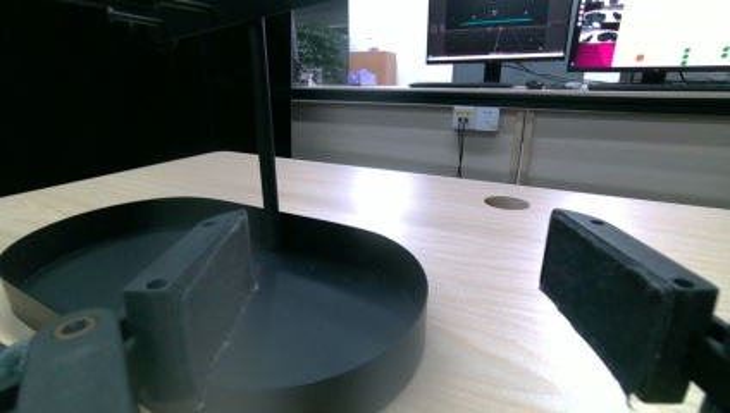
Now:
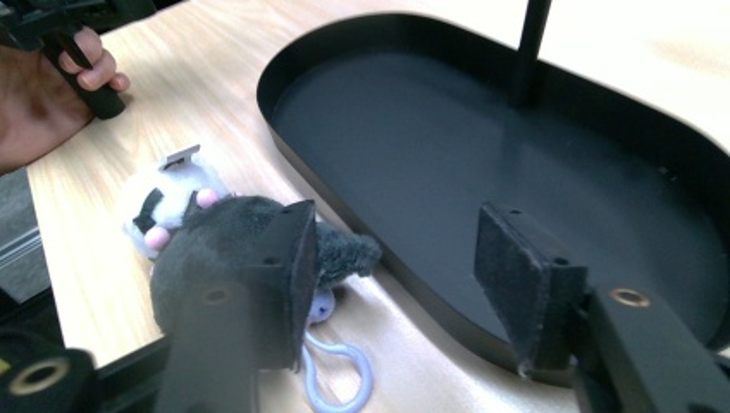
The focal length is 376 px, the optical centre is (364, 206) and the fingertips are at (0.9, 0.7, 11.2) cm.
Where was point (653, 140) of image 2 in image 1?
[366, 251]
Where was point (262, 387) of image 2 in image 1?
out of view
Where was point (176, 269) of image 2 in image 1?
out of view
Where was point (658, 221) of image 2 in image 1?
[378, 302]
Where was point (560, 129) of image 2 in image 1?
[309, 261]
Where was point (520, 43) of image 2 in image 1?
[264, 203]
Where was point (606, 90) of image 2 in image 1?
[330, 223]
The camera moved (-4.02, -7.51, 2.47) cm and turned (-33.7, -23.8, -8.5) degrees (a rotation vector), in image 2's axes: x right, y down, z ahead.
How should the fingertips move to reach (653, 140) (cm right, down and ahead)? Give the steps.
Same point in image 1: (366, 251)
Lens distortion: small
Corrected for the turn = (366, 251) rotated by (33.7, 23.8, 8.5) degrees = (559, 19)
Disparity in y = 19 − 140 = -121 px
Pixels from centre = 19 − 206 = -187 px
Depth = (focal length × move down − pixels from centre × move ahead) / disparity = (376 × (-7.51) − (-187) × 2.47) / (-121) = (-2823.76 − (-461.89)) / (-121) = -2361.87 / (-121) = 19.5 cm
Right of the camera ≈ 15.2 cm
Down from the camera ≈ -3.5 cm
Offset = (right, down, depth) − fingertips = (15.2, -3.5, 19.5) − (0.9, 0.7, 11.2) = (14.3, -4.2, 8.3) cm
Between the fingers? no
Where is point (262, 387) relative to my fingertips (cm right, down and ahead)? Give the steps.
Same point in image 1: out of view, so can't triangulate
Estimated depth ≈ 16.0 cm
Right of the camera = (x − centre x) × depth / focal length = (262 − 364) × 16.0 / 376 = -4.3 cm
Down from the camera = (y − centre y) × depth / focal length = (387 − 206) × 16.0 / 376 = 7.7 cm
Offset = (right, down, depth) − fingertips = (-4.3, 7.7, 16.0) − (0.9, 0.7, 11.2) = (-5.2, 7.0, 4.8) cm
Between the fingers? no
